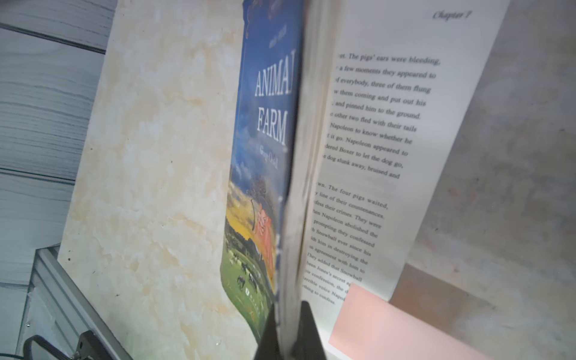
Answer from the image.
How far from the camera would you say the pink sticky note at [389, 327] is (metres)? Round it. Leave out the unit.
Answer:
0.14
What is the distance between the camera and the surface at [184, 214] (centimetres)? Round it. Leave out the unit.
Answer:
24
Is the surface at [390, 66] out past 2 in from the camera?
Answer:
yes
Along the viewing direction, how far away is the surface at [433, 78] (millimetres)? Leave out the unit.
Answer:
130
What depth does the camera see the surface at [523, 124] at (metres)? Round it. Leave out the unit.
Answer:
0.12
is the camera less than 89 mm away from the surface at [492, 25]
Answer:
no
